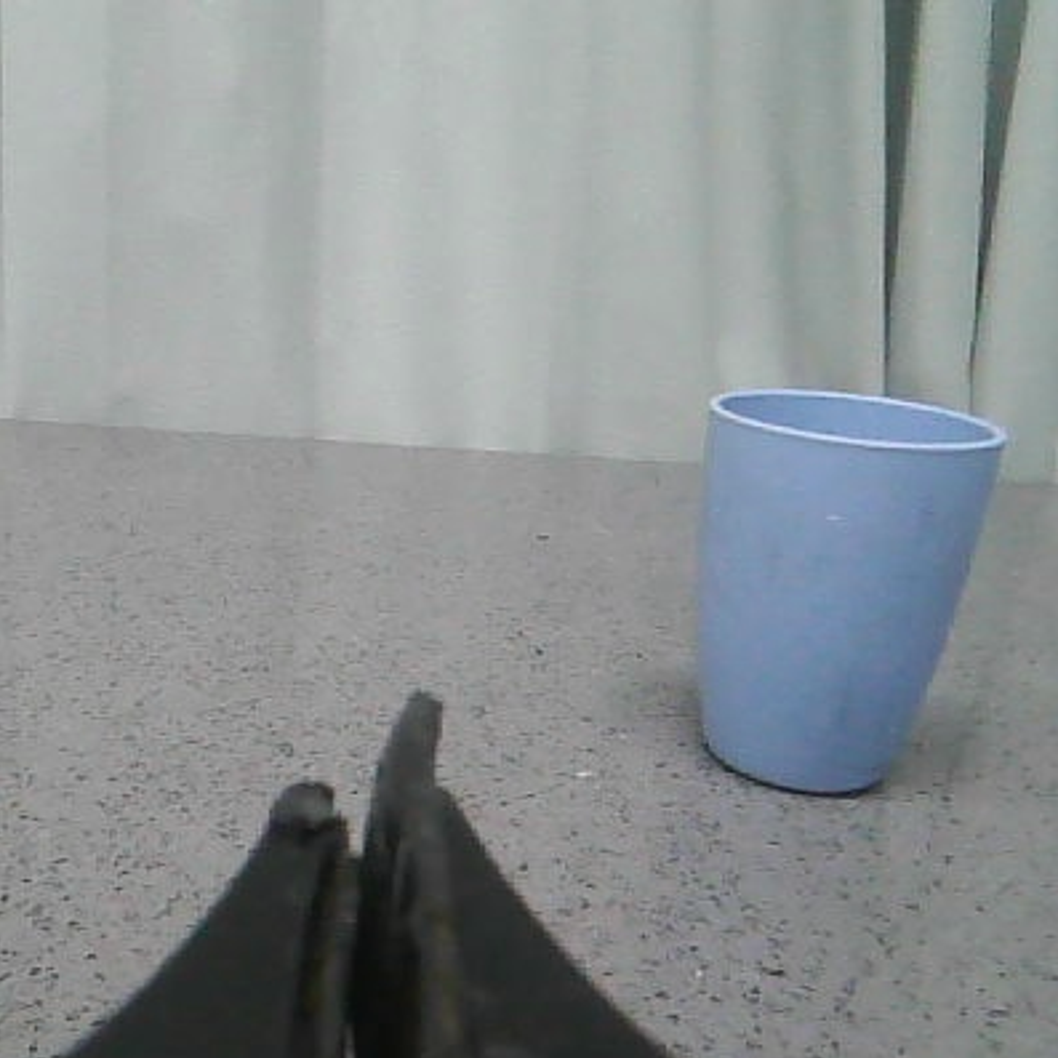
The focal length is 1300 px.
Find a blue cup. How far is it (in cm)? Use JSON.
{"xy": [838, 590], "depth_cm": 34.8}
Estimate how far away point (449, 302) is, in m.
0.769
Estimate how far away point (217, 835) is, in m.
0.335
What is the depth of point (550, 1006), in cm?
8.1
